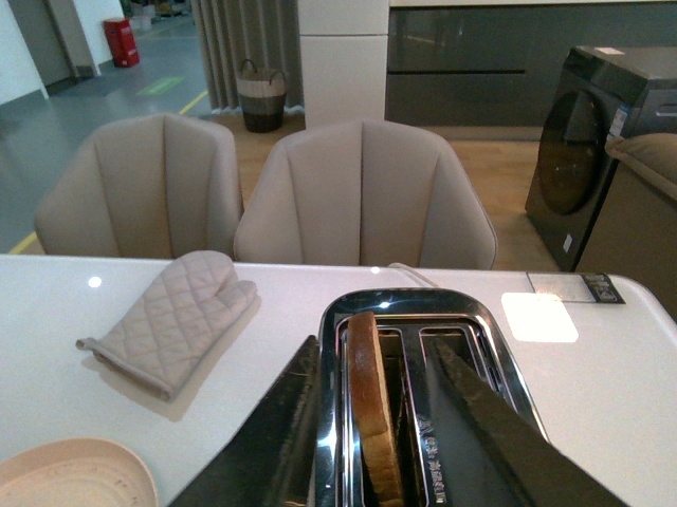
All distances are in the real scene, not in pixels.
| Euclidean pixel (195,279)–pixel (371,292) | 0.38 meters |
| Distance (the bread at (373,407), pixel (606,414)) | 0.41 meters |
